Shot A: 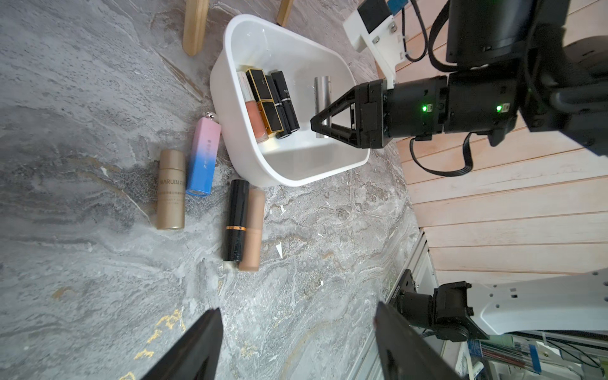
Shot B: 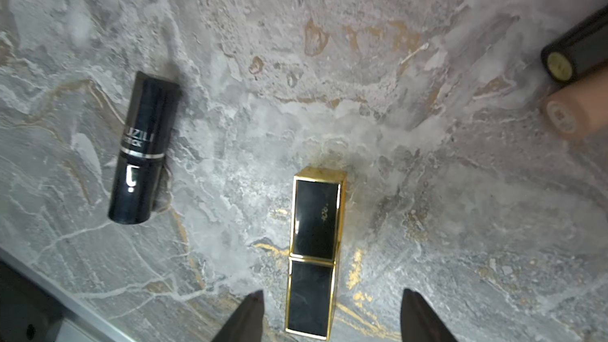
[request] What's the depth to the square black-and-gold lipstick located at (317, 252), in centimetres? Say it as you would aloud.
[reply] Thirteen centimetres
